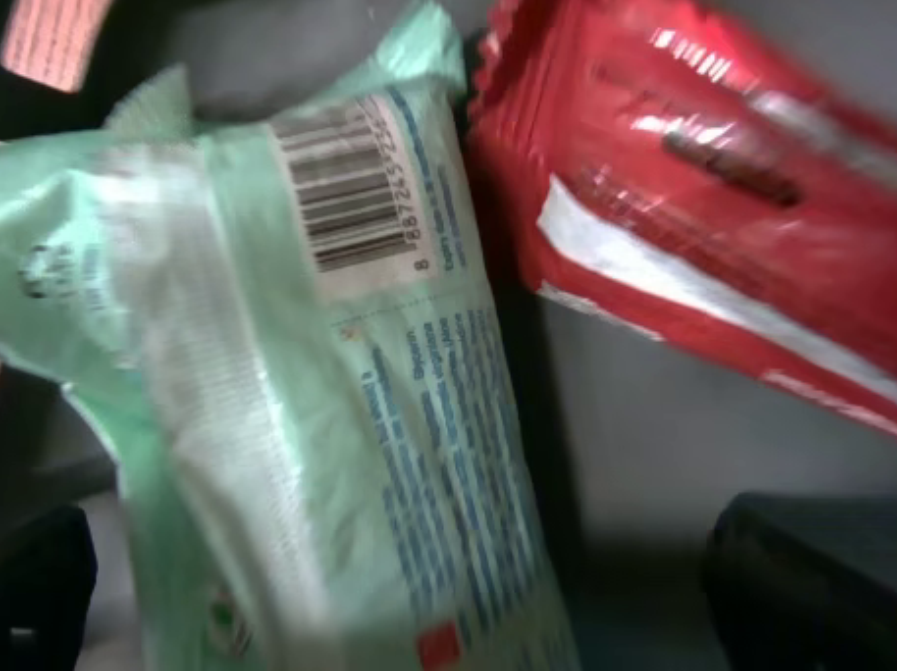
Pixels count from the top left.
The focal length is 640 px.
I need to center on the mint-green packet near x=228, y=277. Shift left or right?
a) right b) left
b
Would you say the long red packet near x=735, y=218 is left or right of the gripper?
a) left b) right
b
